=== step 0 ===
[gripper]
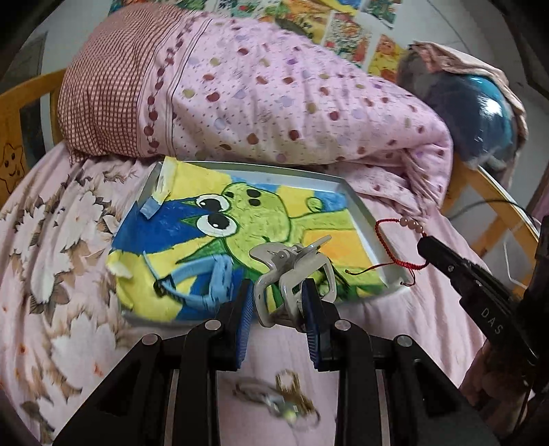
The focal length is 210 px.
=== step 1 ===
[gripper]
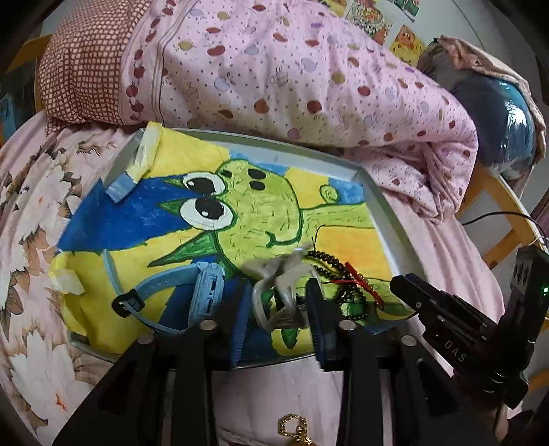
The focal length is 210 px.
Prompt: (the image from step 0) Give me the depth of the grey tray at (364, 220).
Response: The range from the camera to the grey tray at (364, 220) is 347 millimetres.

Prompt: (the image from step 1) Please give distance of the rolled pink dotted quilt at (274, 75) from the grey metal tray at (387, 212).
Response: Taking depth into account, the rolled pink dotted quilt at (274, 75) and the grey metal tray at (387, 212) are 242 millimetres apart.

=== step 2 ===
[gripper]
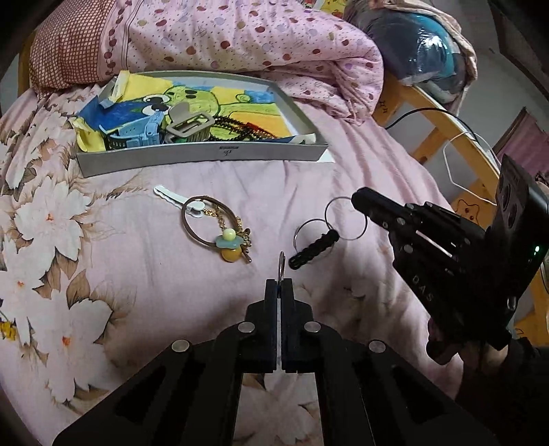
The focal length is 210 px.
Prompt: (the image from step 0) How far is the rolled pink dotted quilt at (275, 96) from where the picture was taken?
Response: The camera sees the rolled pink dotted quilt at (275, 96) at a depth of 268 millimetres.

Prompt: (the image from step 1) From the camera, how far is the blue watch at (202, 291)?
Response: The camera depth at the blue watch at (202, 291) is 115 millimetres.

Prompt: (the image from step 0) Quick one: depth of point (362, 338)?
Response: The distance from the camera to point (362, 338) is 64 millimetres.

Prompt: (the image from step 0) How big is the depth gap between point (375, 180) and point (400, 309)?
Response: Point (375, 180) is farther from the camera than point (400, 309) by 183 millimetres.

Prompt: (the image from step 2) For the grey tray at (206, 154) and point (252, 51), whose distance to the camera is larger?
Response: Comparing point (252, 51) and the grey tray at (206, 154), the more distant object is point (252, 51).

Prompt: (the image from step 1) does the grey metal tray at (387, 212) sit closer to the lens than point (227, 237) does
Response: No.

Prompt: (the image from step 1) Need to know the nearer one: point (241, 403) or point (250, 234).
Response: Between point (250, 234) and point (241, 403), the nearer to the camera turns out to be point (241, 403).

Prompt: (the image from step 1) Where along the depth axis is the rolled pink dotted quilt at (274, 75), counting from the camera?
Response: The rolled pink dotted quilt at (274, 75) sits 193 millimetres from the camera.

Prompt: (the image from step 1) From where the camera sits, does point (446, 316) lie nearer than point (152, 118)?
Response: Yes.

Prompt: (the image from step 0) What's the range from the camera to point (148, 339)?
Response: The range from the camera to point (148, 339) is 61 millimetres.

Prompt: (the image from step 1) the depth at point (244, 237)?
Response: Along the camera's viewing axis, point (244, 237) is 201 millimetres out.

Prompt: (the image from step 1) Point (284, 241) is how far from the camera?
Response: Along the camera's viewing axis, point (284, 241) is 214 millimetres out.

